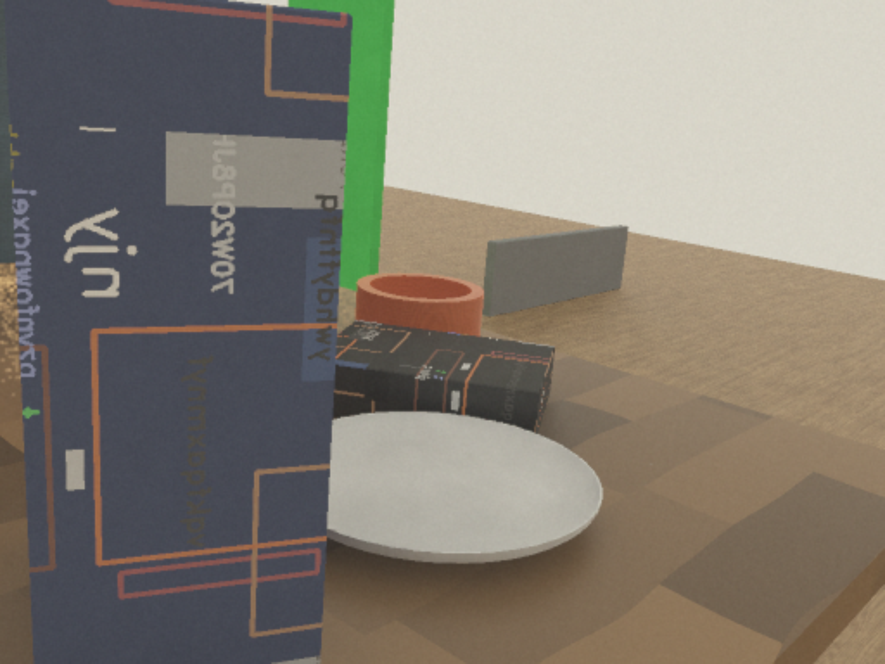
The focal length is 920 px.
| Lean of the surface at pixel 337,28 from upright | 0° |
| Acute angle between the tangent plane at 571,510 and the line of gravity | 70° |
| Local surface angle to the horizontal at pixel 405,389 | 90° |
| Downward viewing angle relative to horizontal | 15° |
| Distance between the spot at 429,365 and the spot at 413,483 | 4 in |
